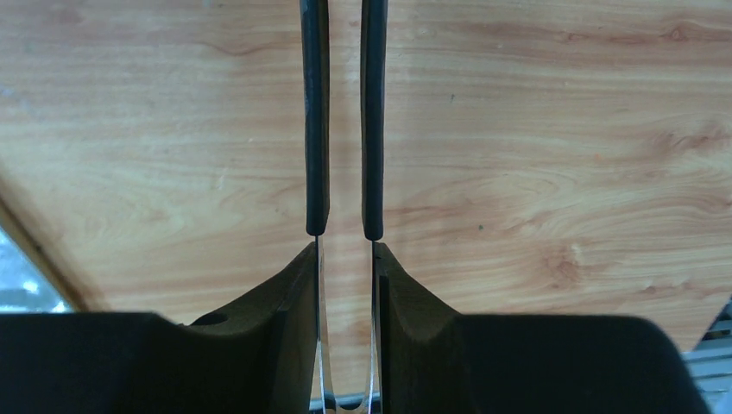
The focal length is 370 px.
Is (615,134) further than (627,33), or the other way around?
(615,134)

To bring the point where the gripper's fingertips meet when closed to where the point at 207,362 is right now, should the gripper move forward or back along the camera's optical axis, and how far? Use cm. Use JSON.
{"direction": "back", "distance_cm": 10.3}

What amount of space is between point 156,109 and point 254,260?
92 millimetres

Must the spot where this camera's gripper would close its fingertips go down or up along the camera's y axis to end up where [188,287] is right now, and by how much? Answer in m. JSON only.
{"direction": "down", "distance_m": 0.028}

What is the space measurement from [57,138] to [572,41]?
23.5 centimetres

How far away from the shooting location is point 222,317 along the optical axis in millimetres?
75

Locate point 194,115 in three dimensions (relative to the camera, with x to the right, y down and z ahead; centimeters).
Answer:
(-7.4, -4.0, 16.3)

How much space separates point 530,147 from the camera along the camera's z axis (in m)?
0.196

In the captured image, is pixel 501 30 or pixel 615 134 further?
pixel 615 134

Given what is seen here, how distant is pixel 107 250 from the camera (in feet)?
0.628

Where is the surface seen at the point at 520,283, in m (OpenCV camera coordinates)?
(0.107, 0.053, 0.249)

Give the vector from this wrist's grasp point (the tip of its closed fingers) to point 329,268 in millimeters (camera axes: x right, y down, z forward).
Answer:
(-14, 18, 70)

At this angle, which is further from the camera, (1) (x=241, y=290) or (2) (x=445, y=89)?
(1) (x=241, y=290)

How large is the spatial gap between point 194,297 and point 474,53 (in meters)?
0.199

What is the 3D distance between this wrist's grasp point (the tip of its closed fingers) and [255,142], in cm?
7.0

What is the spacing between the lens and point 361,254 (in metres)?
0.217

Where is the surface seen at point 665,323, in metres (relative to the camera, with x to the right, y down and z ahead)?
(0.244, 0.095, 0.297)

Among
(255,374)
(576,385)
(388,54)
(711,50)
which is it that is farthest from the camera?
(711,50)

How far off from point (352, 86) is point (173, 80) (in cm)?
7.6

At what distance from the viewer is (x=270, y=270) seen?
8.40 inches

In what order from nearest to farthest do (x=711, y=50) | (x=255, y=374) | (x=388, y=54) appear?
(x=255, y=374)
(x=388, y=54)
(x=711, y=50)

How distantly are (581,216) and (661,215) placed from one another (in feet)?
0.191

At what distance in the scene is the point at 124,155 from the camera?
0.551ft

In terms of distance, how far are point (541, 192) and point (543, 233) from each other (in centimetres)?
3.1

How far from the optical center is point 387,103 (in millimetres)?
173

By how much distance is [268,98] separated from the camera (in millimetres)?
164

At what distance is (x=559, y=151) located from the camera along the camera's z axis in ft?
0.656
